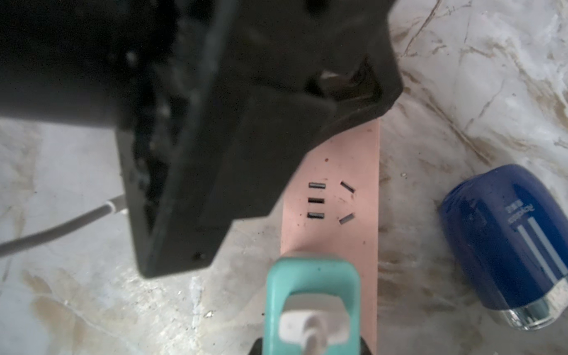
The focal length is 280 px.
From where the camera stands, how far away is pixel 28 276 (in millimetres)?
146

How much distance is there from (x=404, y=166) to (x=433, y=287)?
0.064 metres

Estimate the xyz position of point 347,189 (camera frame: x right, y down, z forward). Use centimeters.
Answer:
(2.9, 0.5, 12.1)

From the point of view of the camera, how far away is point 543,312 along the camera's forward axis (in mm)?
110

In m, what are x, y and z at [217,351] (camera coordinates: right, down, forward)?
(-0.033, 0.081, 0.139)

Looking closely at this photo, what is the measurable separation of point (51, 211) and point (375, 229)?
0.161 metres

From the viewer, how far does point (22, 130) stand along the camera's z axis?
0.526 feet

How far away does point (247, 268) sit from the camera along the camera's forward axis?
146mm

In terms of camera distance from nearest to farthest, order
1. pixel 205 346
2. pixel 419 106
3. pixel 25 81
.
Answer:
pixel 25 81 < pixel 205 346 < pixel 419 106

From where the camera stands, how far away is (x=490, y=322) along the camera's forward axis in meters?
0.140

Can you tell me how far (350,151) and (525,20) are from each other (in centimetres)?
16.2

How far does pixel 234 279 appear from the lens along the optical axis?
0.145 metres

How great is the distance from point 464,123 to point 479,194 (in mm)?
51

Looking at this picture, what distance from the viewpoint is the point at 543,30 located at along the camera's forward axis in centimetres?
17.2

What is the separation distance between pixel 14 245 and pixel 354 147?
0.172 metres

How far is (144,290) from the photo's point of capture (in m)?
0.145

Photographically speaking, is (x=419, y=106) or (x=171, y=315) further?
(x=419, y=106)

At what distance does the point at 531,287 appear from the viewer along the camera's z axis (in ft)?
0.369

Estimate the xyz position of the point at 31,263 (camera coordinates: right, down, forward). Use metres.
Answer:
(-0.123, 0.040, 0.147)

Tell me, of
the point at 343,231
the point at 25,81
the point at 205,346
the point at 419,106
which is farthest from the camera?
the point at 419,106

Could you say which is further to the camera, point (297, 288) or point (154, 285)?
point (154, 285)

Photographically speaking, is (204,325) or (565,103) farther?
(565,103)

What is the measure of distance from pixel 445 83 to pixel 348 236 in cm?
11.6
